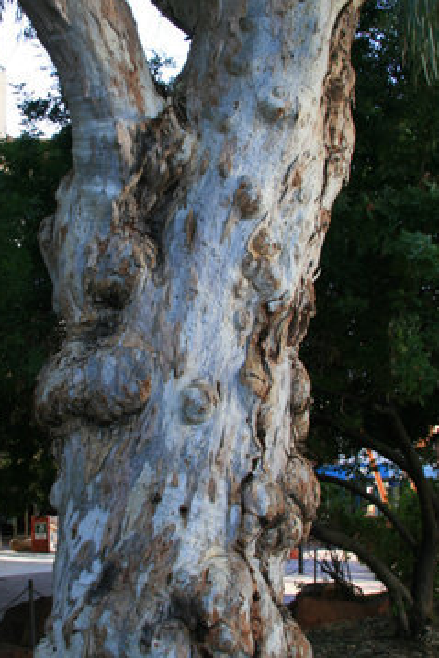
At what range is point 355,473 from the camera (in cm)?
1284

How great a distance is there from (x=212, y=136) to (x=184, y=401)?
55.2 inches

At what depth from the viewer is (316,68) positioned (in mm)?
5424

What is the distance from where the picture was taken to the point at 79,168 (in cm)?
518

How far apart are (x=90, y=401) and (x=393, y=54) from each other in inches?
182

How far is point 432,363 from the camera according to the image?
25.9 ft

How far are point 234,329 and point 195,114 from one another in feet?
3.94

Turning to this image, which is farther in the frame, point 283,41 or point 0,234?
point 0,234

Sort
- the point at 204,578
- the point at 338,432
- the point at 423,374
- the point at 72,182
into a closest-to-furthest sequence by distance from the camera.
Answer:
the point at 204,578
the point at 72,182
the point at 423,374
the point at 338,432

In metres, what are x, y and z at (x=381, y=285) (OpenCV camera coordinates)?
(1.21, -0.33, 7.82)

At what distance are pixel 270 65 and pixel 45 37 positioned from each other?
46.0 inches

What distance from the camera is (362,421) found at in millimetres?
11058

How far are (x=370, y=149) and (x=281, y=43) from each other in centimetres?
264

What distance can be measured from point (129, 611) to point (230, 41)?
9.52ft

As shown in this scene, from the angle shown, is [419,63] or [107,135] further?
[419,63]

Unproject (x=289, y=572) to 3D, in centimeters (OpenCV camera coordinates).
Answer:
(163, 575, 2452)

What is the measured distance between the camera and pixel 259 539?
15.9 feet

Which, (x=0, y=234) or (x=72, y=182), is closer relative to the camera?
(x=72, y=182)

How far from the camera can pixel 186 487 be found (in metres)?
4.59

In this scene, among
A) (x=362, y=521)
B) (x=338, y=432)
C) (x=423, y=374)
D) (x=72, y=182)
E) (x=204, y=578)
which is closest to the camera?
(x=204, y=578)

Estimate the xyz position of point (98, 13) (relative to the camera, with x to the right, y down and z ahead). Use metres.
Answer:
(-0.62, -1.61, 5.14)

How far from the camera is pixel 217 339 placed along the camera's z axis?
4844mm

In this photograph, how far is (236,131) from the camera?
5.17m
